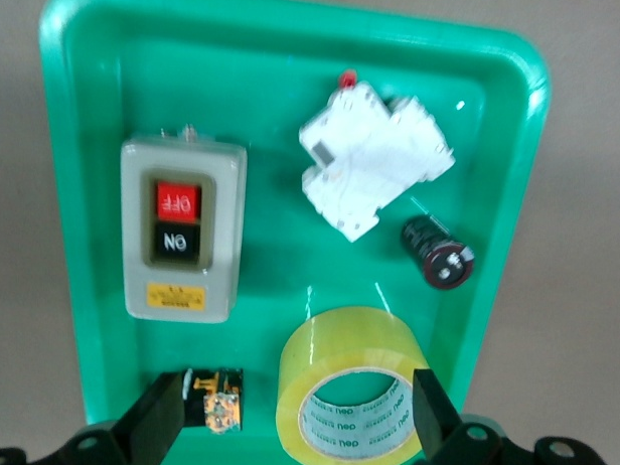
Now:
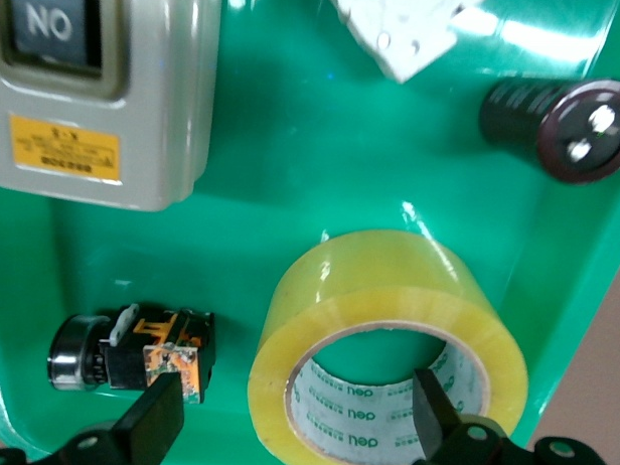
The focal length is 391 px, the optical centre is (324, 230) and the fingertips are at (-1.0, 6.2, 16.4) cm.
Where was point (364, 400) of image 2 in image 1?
[347, 416]
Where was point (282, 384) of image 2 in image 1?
[297, 413]
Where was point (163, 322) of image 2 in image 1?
[211, 379]
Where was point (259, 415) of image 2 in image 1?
[283, 433]
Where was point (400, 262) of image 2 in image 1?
[361, 332]
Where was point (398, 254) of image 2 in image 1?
[360, 326]
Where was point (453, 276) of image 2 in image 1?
[395, 336]
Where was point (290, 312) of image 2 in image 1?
[298, 368]
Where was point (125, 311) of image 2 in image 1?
[186, 374]
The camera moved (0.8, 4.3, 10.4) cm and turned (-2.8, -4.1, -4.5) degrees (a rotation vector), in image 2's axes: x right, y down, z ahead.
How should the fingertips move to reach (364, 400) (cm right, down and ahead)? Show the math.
Match in image 1: (347, 416)
Lens distortion: small
Corrected for the turn = (347, 416) rotated by (2.8, 4.1, 4.5) degrees = (361, 396)
Disparity in y = 396 - 400 = -4 px, too small to triangulate
Depth ~ 20.7 cm
Right of the camera = (x - centre x) * depth / focal length = (364 - 324) * 20.7 / 391 = 2.1 cm
Down from the camera = (y - centre y) * depth / focal length = (400 - 230) * 20.7 / 391 = 9.0 cm
From the fingertips = (right, down, depth) - fingertips = (2.1, 9.0, 20.7) - (-1.0, 6.2, 16.4) = (3.1, 2.8, 4.3) cm
Is that point where the fingertips would close? no
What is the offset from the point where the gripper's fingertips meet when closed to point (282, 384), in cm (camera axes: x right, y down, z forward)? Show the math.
Match in image 1: (297, 413)
Lens distortion: small
Corrected for the turn = (297, 413) rotated by (2.8, 4.1, 4.5) degrees = (312, 388)
Disparity in x = 312 - 282 = 30 px
Pixels from centre = 312 - 324 = -12 px
Depth = (focal length * move right - pixels from centre * move ahead) / disparity = (391 * 0.8 - (-12) * 10.4) / 30 = (312.8 - (-124.8)) / 30 = 437.6 / 30 = 14.6 cm
Right of the camera = (x - centre x) * depth / focal length = (282 - 324) * 14.6 / 391 = -1.6 cm
Down from the camera = (y - centre y) * depth / focal length = (384 - 230) * 14.6 / 391 = 5.8 cm
From the fingertips = (right, down, depth) - fingertips = (-1.6, 5.8, 14.6) - (-1.0, 6.2, 16.4) = (-0.6, -0.4, -1.8) cm
Is that point where the fingertips would close? yes
